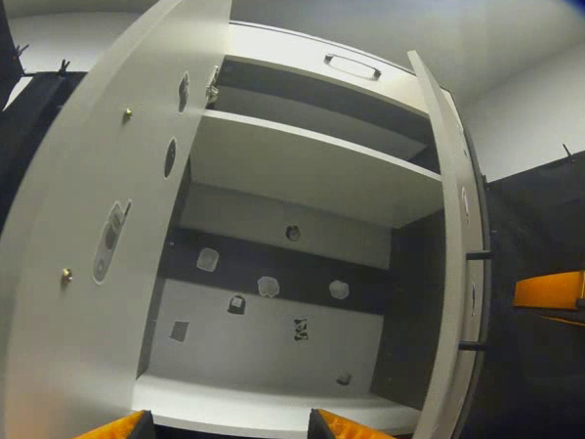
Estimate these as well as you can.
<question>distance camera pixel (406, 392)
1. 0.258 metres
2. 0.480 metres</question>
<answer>2.</answer>
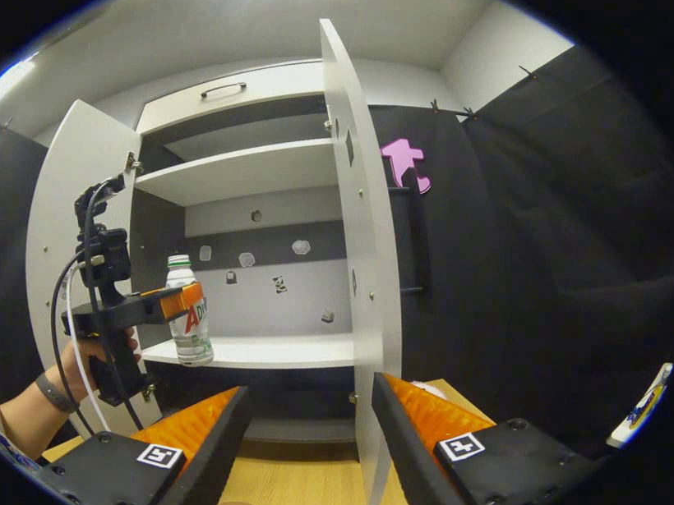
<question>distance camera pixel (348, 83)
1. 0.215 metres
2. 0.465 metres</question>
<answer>1.</answer>
